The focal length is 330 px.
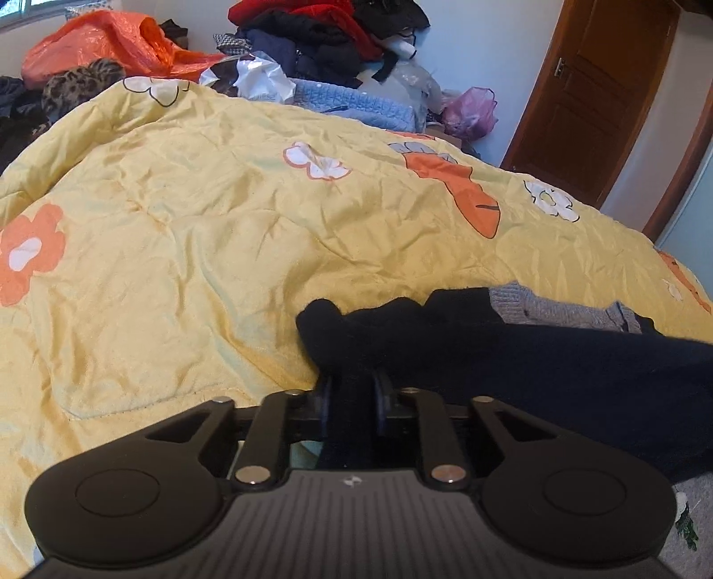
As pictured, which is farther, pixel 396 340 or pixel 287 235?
pixel 287 235

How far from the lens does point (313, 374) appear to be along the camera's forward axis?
15.8cm

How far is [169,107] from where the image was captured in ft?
1.030

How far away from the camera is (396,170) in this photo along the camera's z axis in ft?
1.039

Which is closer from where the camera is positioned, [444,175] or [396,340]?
[396,340]

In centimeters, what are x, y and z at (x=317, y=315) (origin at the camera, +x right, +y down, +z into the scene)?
(-1.7, 0.9, 16.4)

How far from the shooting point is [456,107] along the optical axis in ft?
5.013

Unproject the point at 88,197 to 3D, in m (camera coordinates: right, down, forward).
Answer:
(-0.215, -0.082, 0.201)

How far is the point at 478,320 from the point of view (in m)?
0.205

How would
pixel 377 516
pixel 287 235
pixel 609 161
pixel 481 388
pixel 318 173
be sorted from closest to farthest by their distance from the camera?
pixel 377 516 < pixel 481 388 < pixel 287 235 < pixel 318 173 < pixel 609 161

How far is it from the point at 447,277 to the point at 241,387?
0.158m

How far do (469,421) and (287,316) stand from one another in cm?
11.2

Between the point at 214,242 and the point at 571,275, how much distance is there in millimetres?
320

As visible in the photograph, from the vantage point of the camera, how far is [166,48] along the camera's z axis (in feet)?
1.452

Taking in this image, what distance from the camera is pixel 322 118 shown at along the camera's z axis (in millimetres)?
393

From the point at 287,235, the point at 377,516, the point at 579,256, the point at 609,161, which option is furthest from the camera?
the point at 609,161

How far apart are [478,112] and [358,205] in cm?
169.4

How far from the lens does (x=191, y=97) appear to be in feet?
1.106

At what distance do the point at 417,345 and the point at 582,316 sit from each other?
0.185 meters

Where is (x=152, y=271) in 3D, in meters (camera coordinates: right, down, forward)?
(-0.118, -0.016, 0.174)

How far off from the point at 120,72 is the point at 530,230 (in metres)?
0.621

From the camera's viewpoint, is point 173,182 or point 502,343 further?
point 173,182

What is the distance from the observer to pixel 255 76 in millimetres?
447
